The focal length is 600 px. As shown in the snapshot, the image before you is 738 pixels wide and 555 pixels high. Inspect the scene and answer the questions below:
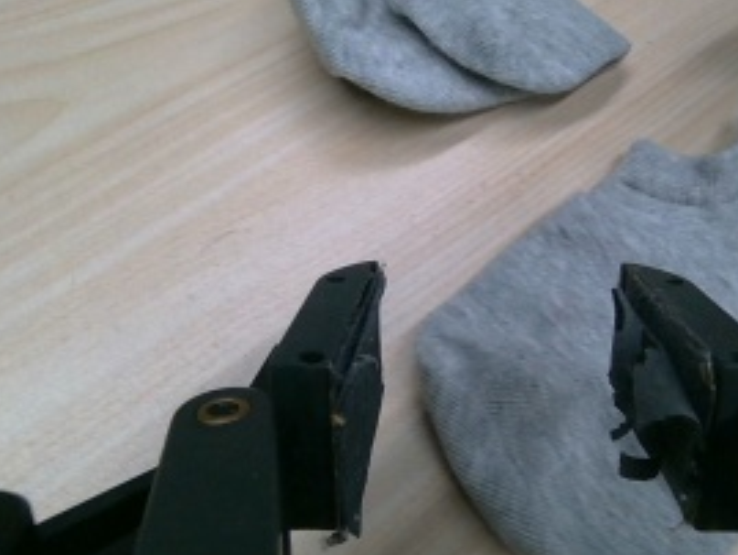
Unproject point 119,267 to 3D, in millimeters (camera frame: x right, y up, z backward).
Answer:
(-55, 2, -141)

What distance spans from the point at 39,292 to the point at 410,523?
0.303 ft

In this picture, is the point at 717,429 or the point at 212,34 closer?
the point at 717,429

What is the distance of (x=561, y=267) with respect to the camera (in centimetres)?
13.6

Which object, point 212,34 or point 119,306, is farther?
point 212,34

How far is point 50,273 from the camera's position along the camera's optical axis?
0.459 ft

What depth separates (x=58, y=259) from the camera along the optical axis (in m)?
0.14

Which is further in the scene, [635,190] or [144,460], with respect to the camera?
[635,190]

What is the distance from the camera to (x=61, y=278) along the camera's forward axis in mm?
140

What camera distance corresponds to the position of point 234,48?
0.584ft

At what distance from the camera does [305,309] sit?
0.09 meters

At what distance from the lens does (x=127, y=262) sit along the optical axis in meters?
0.14

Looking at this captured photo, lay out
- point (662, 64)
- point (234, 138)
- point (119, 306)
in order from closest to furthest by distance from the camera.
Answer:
point (119, 306) < point (234, 138) < point (662, 64)

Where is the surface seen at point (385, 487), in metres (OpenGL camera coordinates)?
(0.004, -0.042, -0.118)

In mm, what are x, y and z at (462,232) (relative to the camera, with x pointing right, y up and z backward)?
(24, 11, -149)

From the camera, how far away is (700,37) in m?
0.19

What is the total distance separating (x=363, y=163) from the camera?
0.16 m

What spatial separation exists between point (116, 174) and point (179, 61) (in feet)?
0.14

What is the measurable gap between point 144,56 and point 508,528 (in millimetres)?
154

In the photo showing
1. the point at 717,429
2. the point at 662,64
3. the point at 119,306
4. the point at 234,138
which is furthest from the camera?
the point at 662,64

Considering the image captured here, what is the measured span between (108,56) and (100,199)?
4.9cm

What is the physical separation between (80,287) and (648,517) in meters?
0.13

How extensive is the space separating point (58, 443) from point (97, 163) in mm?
69
